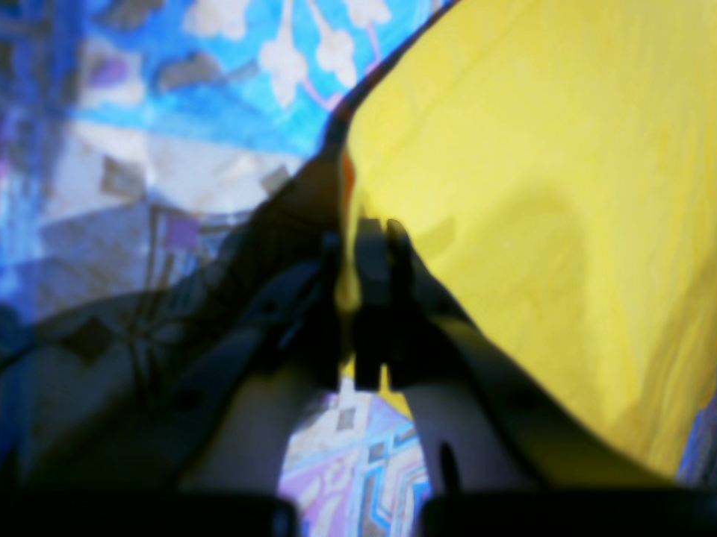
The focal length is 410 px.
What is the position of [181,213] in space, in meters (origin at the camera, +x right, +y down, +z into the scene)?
(-0.040, -0.012, 0.092)

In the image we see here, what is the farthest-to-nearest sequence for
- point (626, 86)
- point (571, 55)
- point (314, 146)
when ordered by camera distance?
point (626, 86) → point (571, 55) → point (314, 146)

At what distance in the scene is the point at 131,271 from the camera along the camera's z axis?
87 mm

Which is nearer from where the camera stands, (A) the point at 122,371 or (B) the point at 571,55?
(A) the point at 122,371

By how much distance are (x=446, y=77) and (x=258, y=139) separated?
68mm

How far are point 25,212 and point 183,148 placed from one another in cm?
3.2

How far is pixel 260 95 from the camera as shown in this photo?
98mm

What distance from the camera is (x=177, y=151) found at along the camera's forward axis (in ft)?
0.293

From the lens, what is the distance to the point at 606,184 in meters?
0.221

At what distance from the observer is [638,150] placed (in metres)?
0.242

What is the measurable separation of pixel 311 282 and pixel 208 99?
47 millimetres

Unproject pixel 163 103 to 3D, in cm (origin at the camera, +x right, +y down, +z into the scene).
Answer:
(-4.1, -3.5, 8.6)

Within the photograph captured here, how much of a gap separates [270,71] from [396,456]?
0.133 m

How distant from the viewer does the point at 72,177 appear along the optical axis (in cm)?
7.9

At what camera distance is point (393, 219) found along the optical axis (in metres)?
0.120

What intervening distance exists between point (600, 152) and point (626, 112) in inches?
1.39

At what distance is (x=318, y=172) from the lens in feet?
0.366

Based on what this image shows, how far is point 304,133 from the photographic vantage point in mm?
108

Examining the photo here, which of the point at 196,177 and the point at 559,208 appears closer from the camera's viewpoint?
the point at 196,177

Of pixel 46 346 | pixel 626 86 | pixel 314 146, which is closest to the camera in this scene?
pixel 46 346

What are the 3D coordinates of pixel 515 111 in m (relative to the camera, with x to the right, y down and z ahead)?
(0.062, -0.062, 0.158)

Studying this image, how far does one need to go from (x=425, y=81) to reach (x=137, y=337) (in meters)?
0.107

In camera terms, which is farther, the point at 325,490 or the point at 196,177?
the point at 325,490
